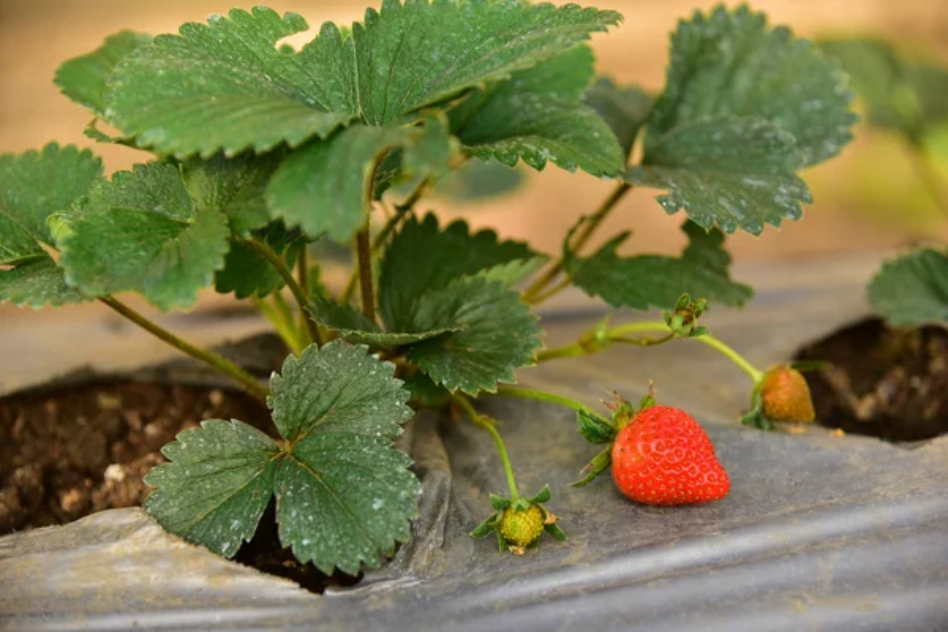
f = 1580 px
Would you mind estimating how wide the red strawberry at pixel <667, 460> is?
The true width of the red strawberry at pixel <667, 460> is 1.1 inches.

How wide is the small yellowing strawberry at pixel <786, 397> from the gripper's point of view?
The estimated width of the small yellowing strawberry at pixel <786, 397> is 0.7 inches.

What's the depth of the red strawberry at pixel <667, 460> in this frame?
The red strawberry at pixel <667, 460> lies at roughly 18.0 inches from the camera.

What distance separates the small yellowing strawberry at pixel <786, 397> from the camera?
Along the camera's viewing axis, the small yellowing strawberry at pixel <786, 397> is 20.1 inches out.

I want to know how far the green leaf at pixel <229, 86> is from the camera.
The distance between the lens and the green leaf at pixel <229, 86> is 17.1 inches.

